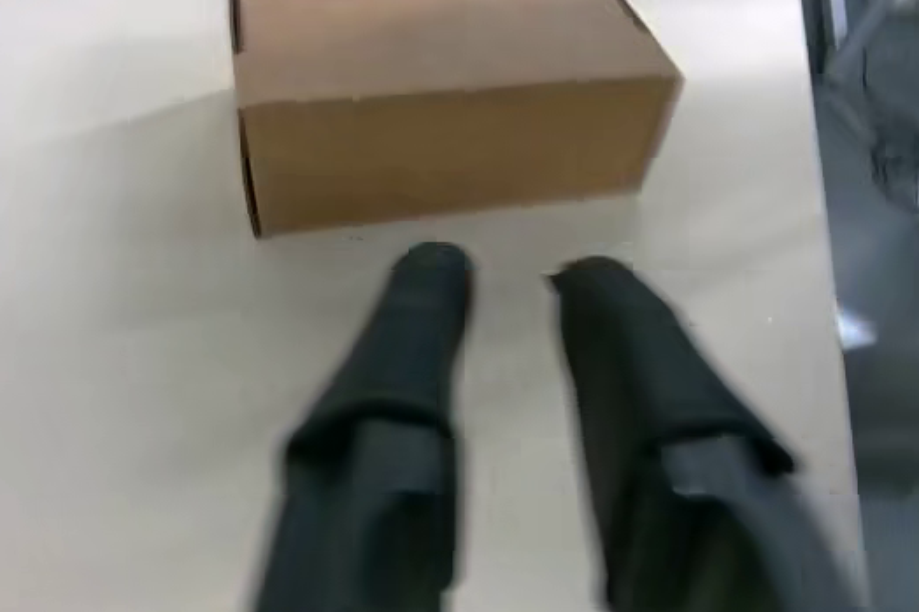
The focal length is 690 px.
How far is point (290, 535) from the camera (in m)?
0.064
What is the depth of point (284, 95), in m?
0.203
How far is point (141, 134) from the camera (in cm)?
27.3
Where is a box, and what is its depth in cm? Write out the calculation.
Pixel: (420, 76)
Edge pixels: (237, 92), (665, 55)
Span in the image = √((665 - 237)² + (92 - 55)²) = 430 px
Actual span ≈ 14.2 cm
Depth = focal length × actual span / span in the image = 690 × 14.2 / 430 = 22.8 cm
